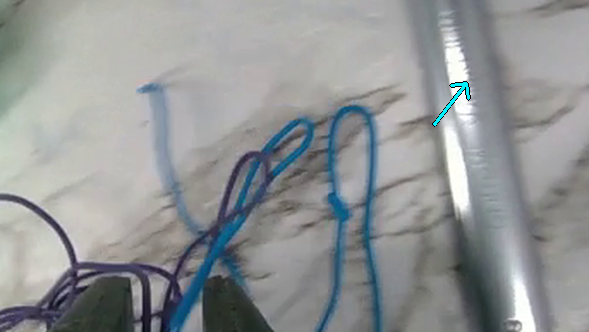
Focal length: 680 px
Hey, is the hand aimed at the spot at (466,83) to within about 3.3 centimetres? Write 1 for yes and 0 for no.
0

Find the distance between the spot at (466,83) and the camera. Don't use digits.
Eighteen centimetres.

